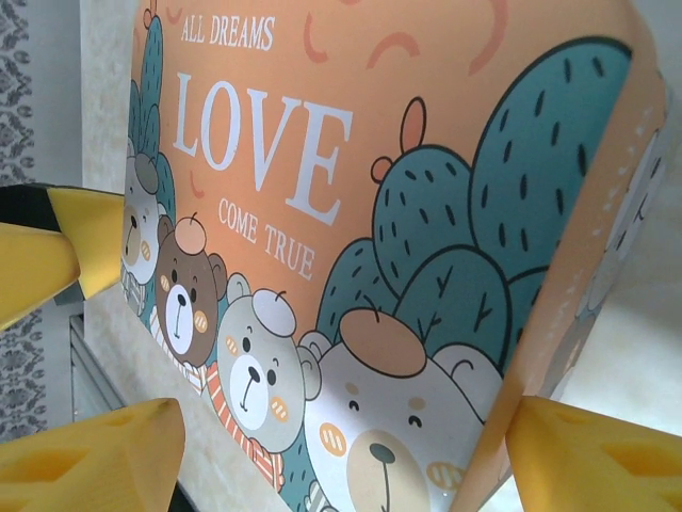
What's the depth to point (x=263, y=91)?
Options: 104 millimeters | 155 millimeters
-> 104 millimeters
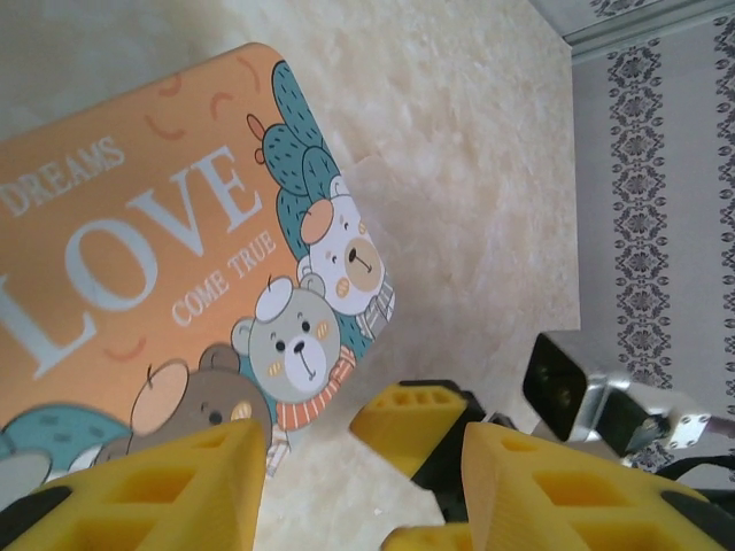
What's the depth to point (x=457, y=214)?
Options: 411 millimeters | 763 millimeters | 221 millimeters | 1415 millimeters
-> 411 millimeters
